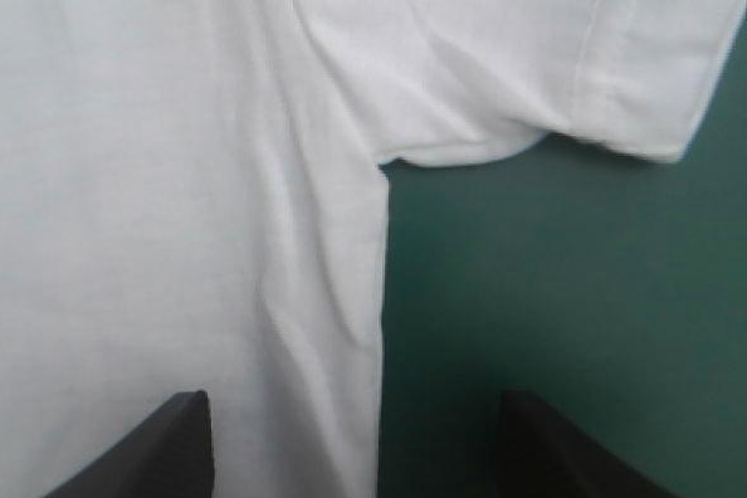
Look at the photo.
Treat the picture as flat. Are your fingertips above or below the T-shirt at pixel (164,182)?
Below
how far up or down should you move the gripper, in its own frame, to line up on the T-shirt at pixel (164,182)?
Up: 4.6 centimetres
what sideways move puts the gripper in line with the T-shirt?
Left: 3.8 centimetres
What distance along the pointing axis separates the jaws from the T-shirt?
2.1 centimetres
